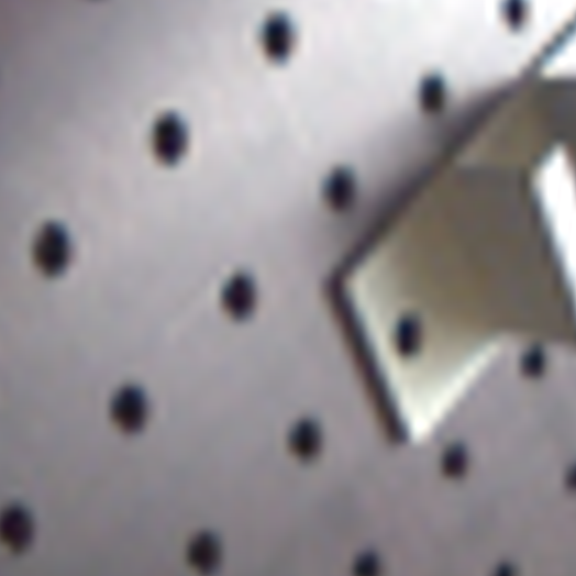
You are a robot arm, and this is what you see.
Calculate the distance from the surface at (38, 271) to the fixture located at (504, 271). around 87 mm
What is the Euclidean distance between the surface at (38, 38) and the surface at (160, 72)? around 22 mm
So which is further, the fixture located at (504, 271) or the surface at (38, 38)? the fixture located at (504, 271)
What is the depth value of the surface at (38, 271)? around 186 mm
Figure out whether the surface at (459, 193) or the surface at (105, 60) is nearer the camera. the surface at (105, 60)
